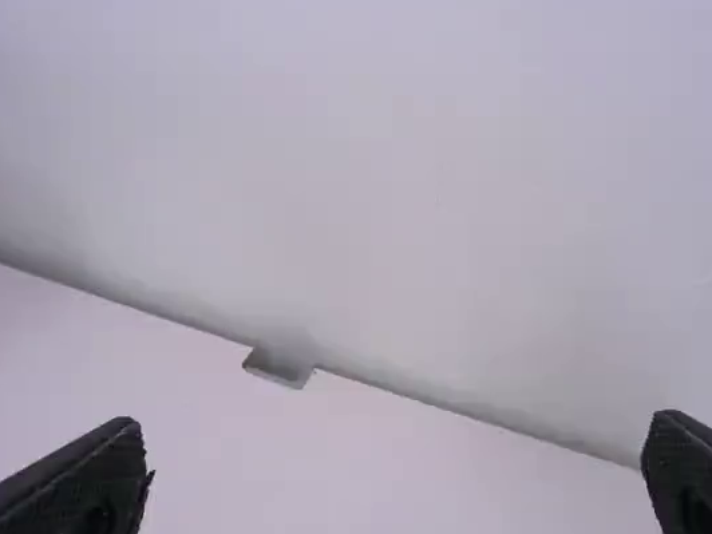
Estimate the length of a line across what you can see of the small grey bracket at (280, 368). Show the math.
True span ≈ 6.8 cm
Endpoints: (246, 356), (308, 378)
Apparent span = sqrt((308 - 246)^2 + (378 - 356)^2) = 66 px
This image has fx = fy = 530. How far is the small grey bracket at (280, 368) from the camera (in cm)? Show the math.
Distance = focal length * true span / apparent span = 530 * 6.8 / 66 = 54.6 cm
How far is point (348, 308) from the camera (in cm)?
49.9
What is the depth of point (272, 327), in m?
0.542
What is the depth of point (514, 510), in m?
0.424
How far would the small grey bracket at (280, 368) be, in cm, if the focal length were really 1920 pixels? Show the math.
Distance = focal length * true span / apparent span = 1920 * 6.8 / 66 = 197.8 cm
